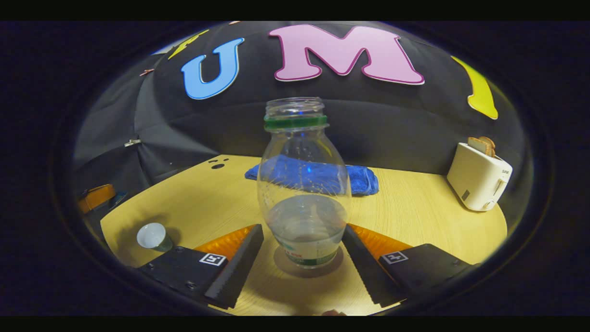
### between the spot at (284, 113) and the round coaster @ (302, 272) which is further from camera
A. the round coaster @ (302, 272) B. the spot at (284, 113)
A

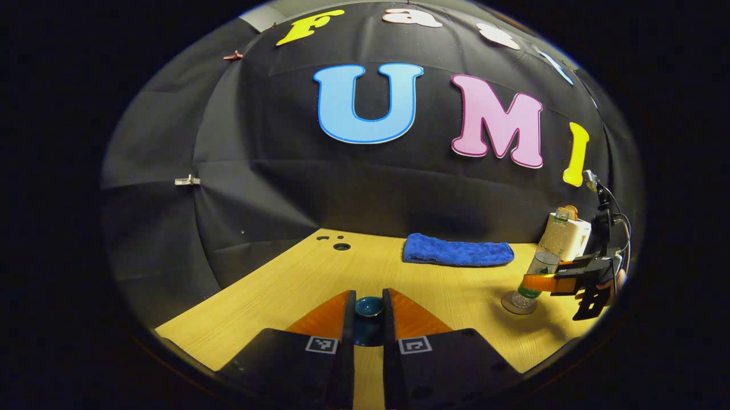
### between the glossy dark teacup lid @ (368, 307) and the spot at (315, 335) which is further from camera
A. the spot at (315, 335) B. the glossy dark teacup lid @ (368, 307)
B

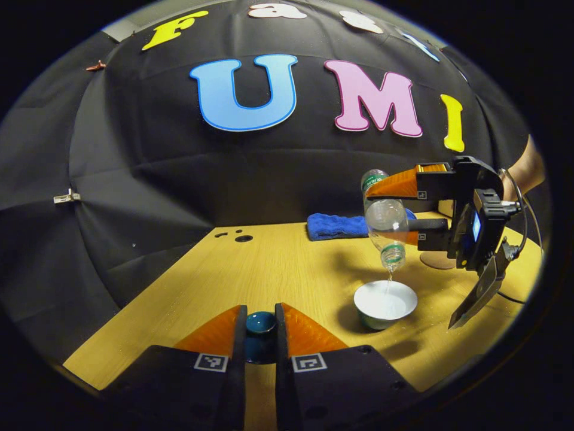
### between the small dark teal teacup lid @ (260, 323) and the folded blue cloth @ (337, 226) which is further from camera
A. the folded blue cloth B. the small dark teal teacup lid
A

